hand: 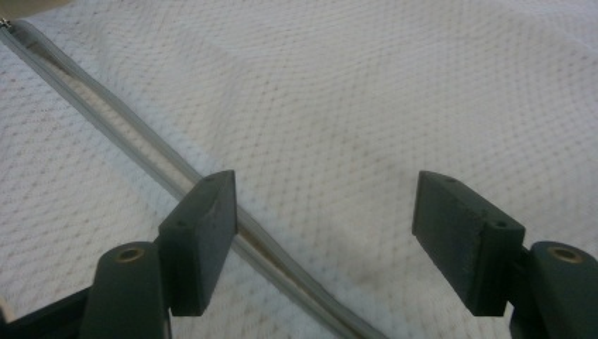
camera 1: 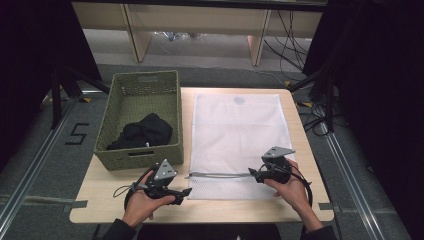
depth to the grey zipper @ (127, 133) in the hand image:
16 cm
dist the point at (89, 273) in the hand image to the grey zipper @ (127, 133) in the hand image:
7 cm
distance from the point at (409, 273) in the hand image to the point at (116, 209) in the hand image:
14 cm
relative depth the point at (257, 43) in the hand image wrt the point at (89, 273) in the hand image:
7 cm
